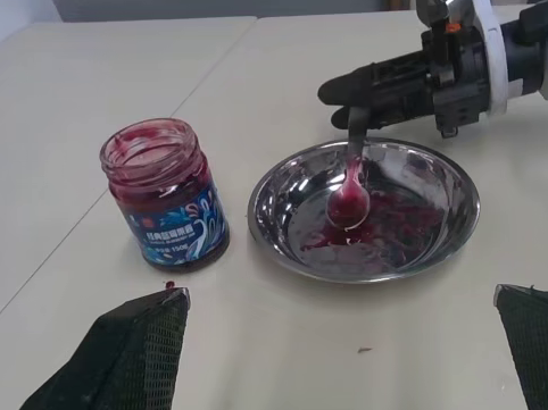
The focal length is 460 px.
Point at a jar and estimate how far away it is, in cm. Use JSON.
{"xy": [156, 169], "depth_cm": 23.3}
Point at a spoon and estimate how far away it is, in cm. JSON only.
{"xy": [348, 203], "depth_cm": 29.6}
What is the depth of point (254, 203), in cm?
28.9
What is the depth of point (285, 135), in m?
0.391
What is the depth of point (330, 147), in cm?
32.2
